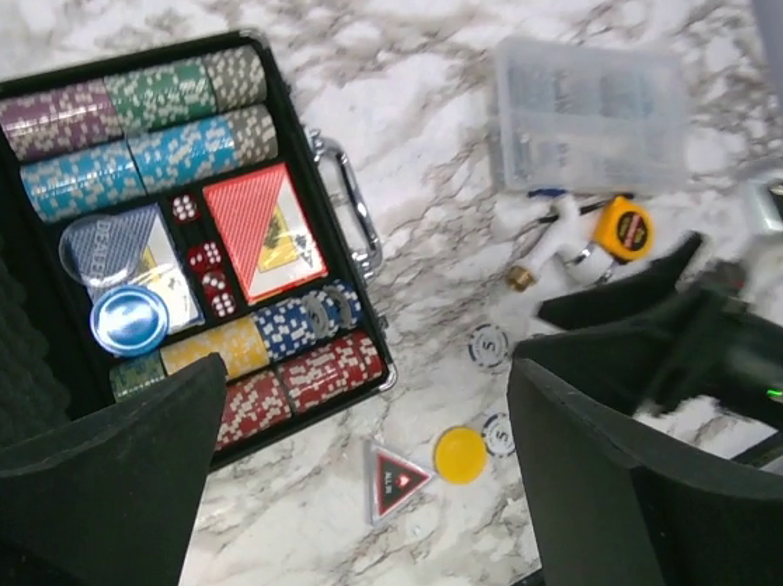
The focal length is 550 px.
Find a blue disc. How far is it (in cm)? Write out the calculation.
Location: (128, 320)
Opposite edges: (129, 286), (129, 356)
Size in pixels = 356 - 286 = 70 px
Physical size ≈ 4.8 cm
Depth = focal length * physical size / size in pixels = 550 * 4.8 / 70 = 37.7 cm
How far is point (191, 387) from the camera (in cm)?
12.6
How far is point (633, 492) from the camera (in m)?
0.074
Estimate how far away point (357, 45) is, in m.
0.478
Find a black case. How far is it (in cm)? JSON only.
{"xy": [56, 299], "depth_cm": 35.6}
